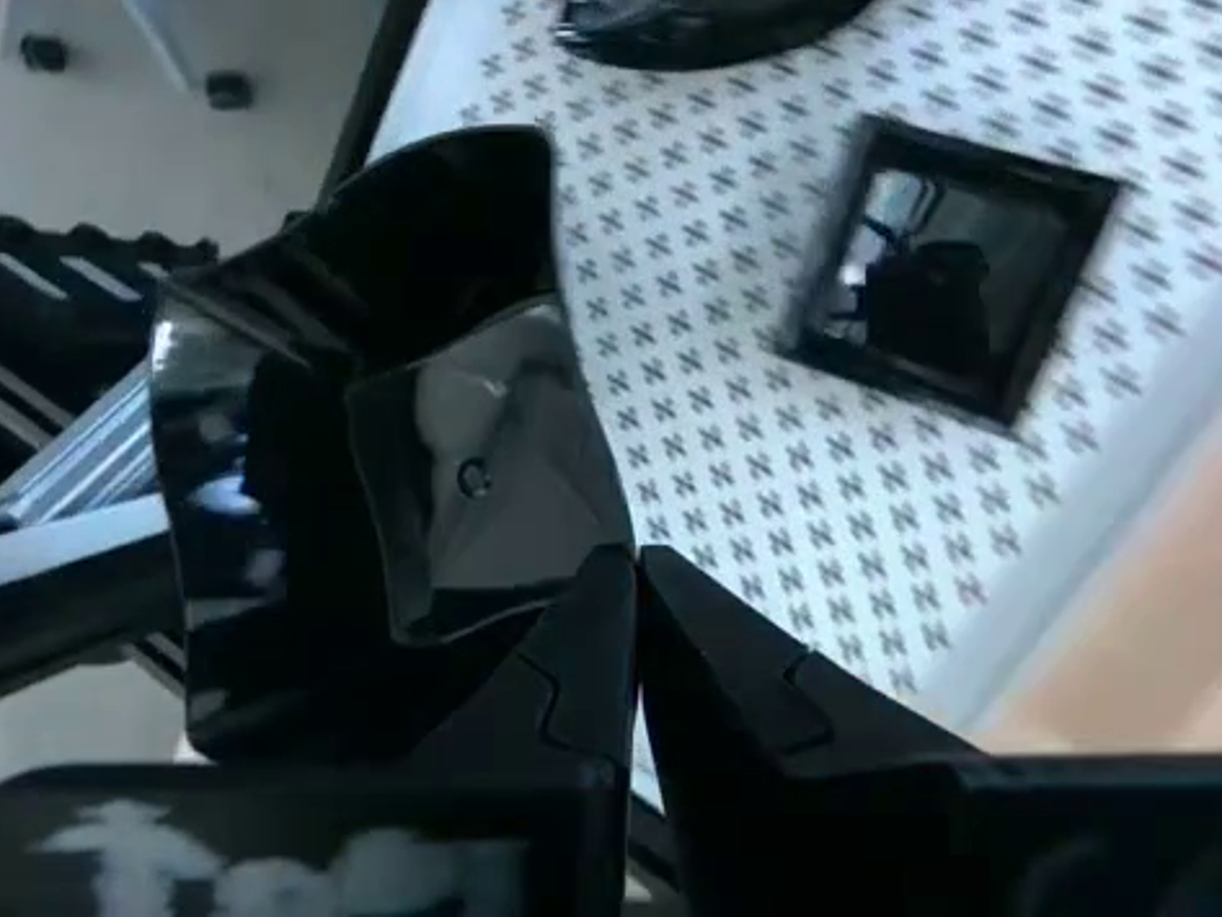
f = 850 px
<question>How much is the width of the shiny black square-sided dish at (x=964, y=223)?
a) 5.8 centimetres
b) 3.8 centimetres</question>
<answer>a) 5.8 centimetres</answer>
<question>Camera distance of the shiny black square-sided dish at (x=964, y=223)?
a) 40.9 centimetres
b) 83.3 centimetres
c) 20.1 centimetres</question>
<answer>c) 20.1 centimetres</answer>
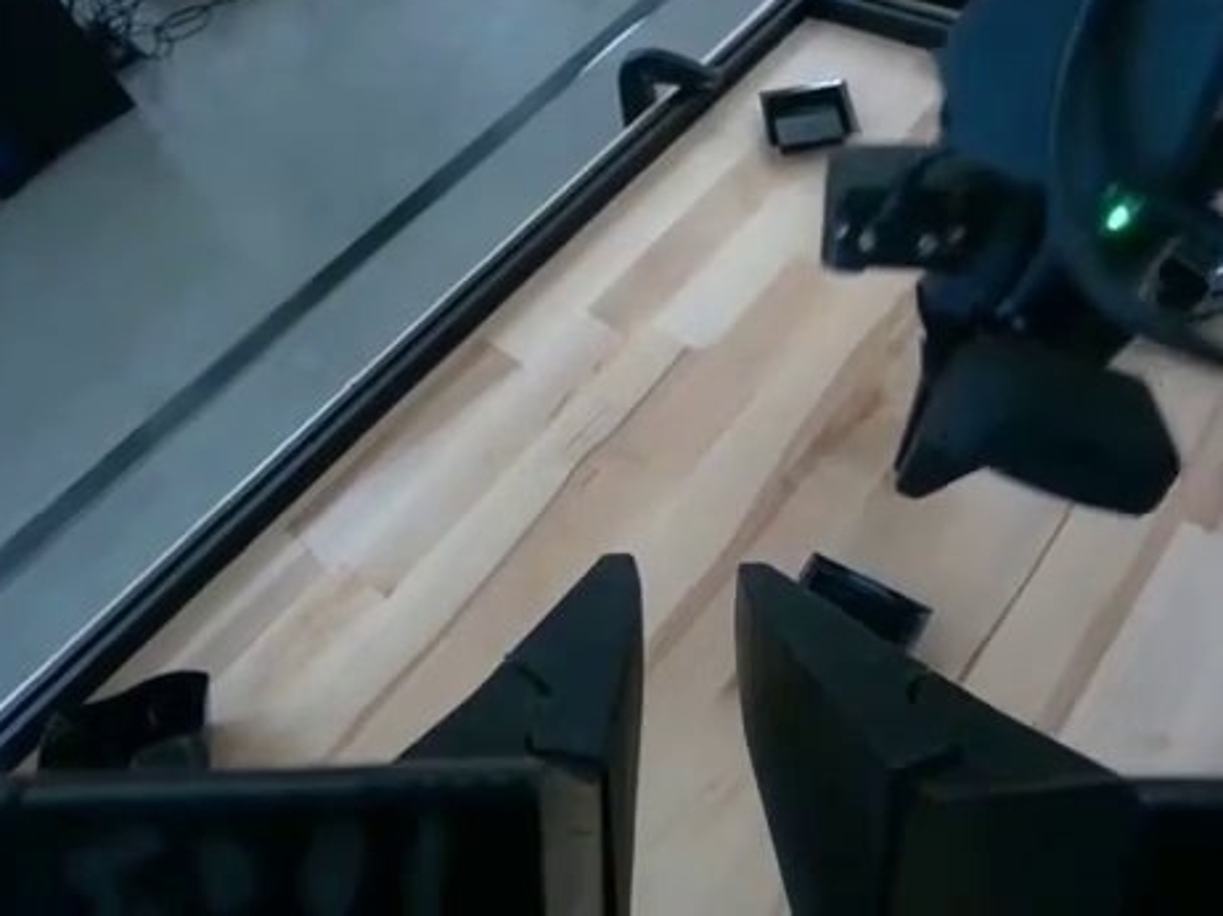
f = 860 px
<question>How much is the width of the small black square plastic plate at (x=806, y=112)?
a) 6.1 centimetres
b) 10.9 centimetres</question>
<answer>a) 6.1 centimetres</answer>
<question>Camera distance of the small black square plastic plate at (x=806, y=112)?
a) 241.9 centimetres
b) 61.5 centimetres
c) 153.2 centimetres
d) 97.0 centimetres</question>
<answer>b) 61.5 centimetres</answer>
